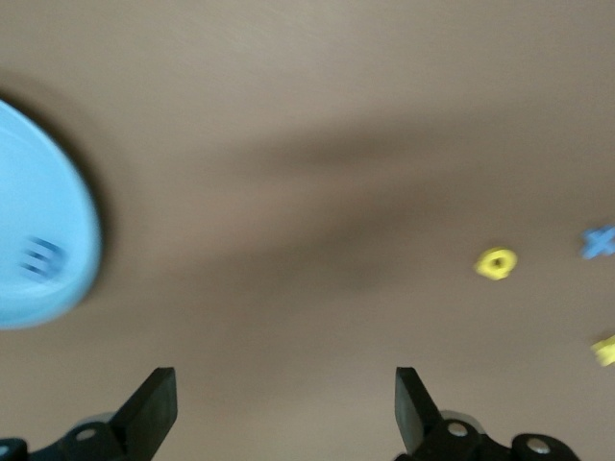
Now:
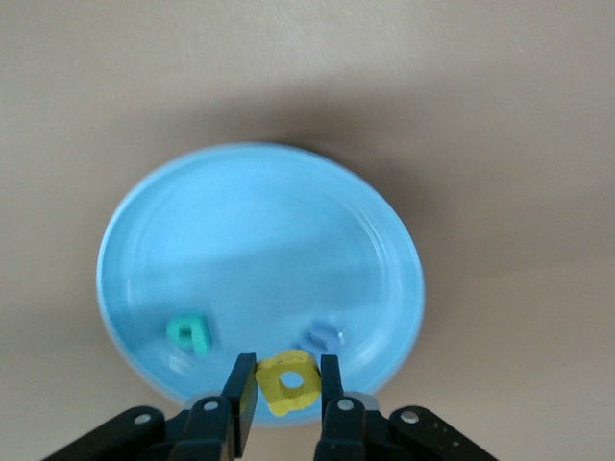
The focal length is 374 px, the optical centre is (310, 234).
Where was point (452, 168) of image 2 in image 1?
[99, 94]
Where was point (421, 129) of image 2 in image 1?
[62, 61]
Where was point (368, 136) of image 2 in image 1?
[21, 68]
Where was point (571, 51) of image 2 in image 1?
out of view
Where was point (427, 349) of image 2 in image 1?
[135, 258]
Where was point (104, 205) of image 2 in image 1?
out of view
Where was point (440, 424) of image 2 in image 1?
on the gripper
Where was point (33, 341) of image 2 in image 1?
out of view
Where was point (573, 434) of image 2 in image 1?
[292, 340]
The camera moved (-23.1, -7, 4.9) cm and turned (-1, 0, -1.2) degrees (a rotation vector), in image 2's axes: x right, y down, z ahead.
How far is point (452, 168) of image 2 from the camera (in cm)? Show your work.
Match in image 1: (99, 94)
Lens distortion: small
Without the rotation = (99, 94) rotated by (1, 0, 1.2) degrees = (101, 82)
Shift in x = 101 - 452 = -351 px
Pixels from centre = 101 - 310 = -209 px
Depth = (focal length * move right - pixels from centre * move ahead) / shift = (374 * (-23.1) - (-209) * 4.9) / (-351) = (-8639.4 - (-1024.1)) / (-351) = -7615.3 / (-351) = 21.7 cm
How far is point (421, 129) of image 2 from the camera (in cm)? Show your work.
Match in image 1: (62, 61)
Lens distortion: small
Without the rotation = (62, 61) rotated by (1, 0, 1.2) degrees = (64, 48)
Shift in x = 64 - 421 = -357 px
Pixels from centre = 64 - 310 = -246 px
Depth = (focal length * move right - pixels from centre * move ahead) / shift = (374 * (-23.1) - (-246) * 4.9) / (-357) = (-8639.4 - (-1205.4)) / (-357) = -7434 / (-357) = 20.8 cm
